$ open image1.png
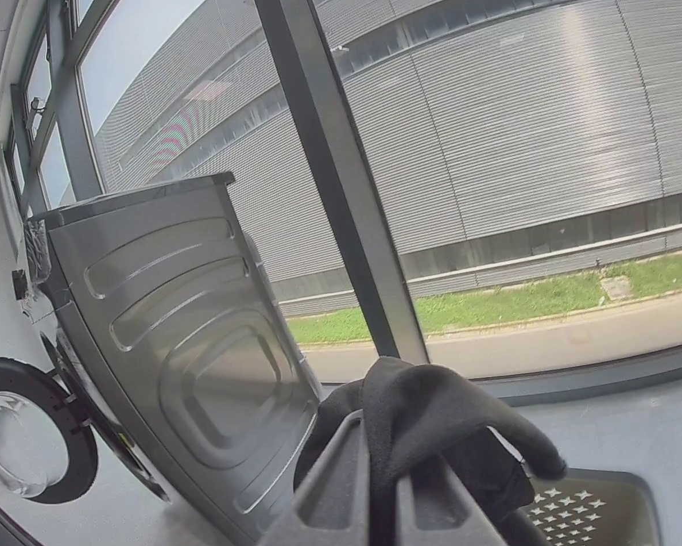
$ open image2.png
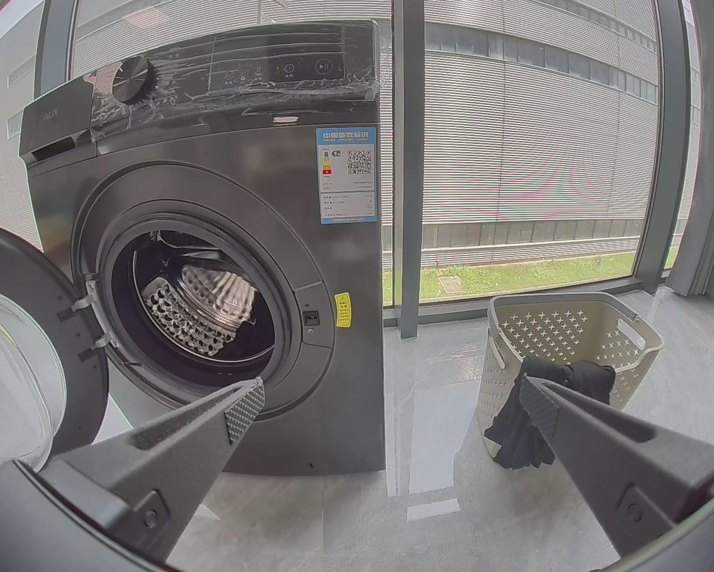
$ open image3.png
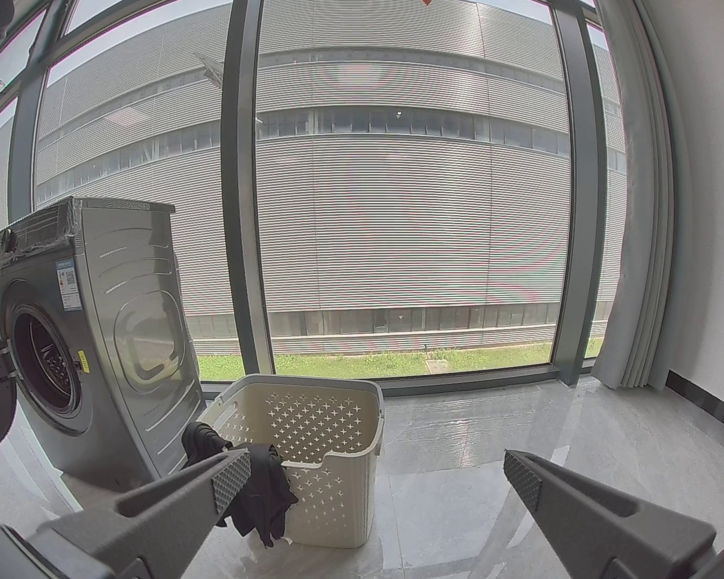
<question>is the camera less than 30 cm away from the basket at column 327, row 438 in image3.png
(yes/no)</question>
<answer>no</answer>
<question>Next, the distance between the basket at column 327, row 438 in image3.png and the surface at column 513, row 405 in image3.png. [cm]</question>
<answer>82.3</answer>
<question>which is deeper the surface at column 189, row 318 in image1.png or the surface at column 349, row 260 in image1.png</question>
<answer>surface at column 349, row 260 in image1.png</answer>
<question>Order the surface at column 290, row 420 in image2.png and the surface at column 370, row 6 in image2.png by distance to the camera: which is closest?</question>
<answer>surface at column 290, row 420 in image2.png</answer>
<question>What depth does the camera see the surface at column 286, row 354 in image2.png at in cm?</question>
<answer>41.6</answer>
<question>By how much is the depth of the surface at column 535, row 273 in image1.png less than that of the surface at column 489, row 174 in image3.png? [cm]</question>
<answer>39.0</answer>
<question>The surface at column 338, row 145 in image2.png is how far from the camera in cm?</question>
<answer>27.7</answer>
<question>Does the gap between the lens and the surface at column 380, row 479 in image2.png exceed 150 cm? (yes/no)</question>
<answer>no</answer>
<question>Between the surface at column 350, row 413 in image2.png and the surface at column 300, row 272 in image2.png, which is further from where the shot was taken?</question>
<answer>surface at column 350, row 413 in image2.png</answer>
